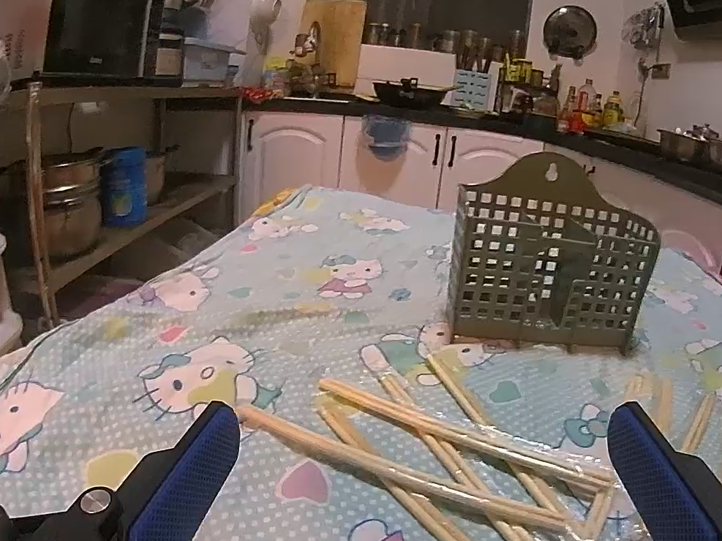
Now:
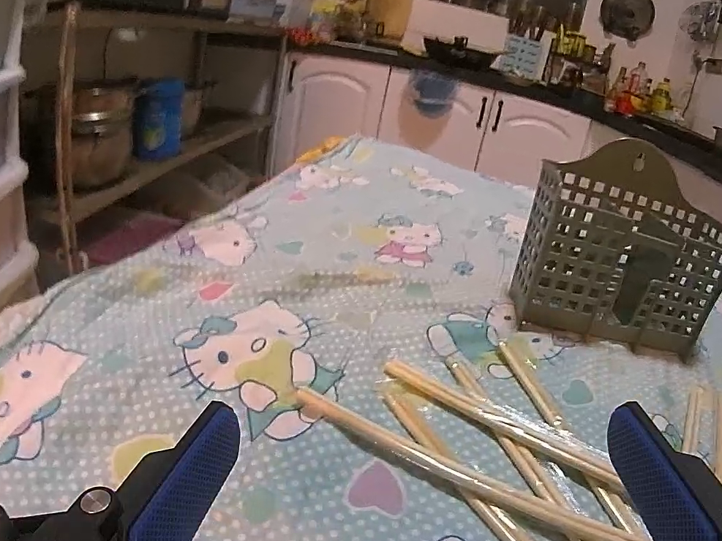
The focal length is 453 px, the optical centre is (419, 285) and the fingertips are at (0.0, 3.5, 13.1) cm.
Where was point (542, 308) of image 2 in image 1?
[470, 321]
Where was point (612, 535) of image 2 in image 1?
[535, 514]
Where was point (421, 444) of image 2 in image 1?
[349, 444]
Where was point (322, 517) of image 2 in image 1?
[257, 507]
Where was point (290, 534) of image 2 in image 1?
[228, 519]
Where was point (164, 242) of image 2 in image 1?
[128, 295]
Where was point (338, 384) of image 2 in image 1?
[276, 400]
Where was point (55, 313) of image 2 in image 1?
[37, 360]
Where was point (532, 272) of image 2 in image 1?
[456, 288]
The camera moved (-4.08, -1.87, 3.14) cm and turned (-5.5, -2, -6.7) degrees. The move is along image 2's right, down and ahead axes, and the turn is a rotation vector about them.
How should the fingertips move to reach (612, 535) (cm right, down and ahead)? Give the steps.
Match in image 1: (535, 514)
Lens distortion: too large to triangulate
Depth ≈ 18.0 cm
Right of the camera ≈ 9.3 cm
Down from the camera ≈ 12.1 cm
From the fingertips = (right, down, depth) - fingertips = (9.3, 12.1, 18.0) - (0.0, 3.5, 13.1) = (9.3, 8.6, 4.9) cm
Would closing now pinch that exact spot? no
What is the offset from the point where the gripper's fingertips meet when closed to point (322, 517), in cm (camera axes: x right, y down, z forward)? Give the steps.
Match in image 1: (257, 507)
Lens distortion: noticeable, but triangulation still works here
Without the rotation = (257, 507) rotated by (5.5, 2, 6.7) degrees = (259, 435)
Parallax in y = 435 - 517 = -82 px
Pixels from centre = 435 - 285 = 150 px
Depth = (focal length · move down - pixels from centre · move ahead) / parallax = (453 · (-1.87) - 150 · 3.14) / (-82) = (-847.11 - 471) / (-82) = -1318.11 / (-82) = 16.1 cm
Right of the camera ≈ -3.9 cm
Down from the camera ≈ 9.3 cm
From the fingertips = (right, down, depth) - fingertips = (-3.9, 9.3, 16.1) - (0.0, 3.5, 13.1) = (-3.9, 5.8, 3.0) cm
Would closing now pinch that exact spot? no
